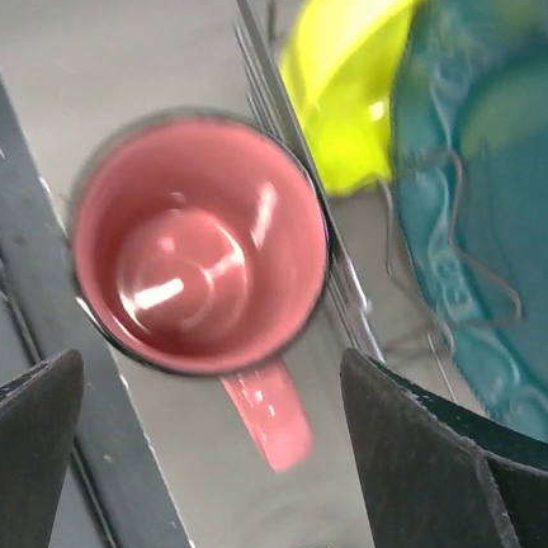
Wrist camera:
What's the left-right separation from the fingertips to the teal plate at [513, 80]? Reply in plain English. With respect to the gripper tips, the lateral displacement of the teal plate is 0.098 m to the right.
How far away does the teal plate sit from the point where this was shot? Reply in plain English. In this image, the depth of the teal plate is roughly 0.161 m.
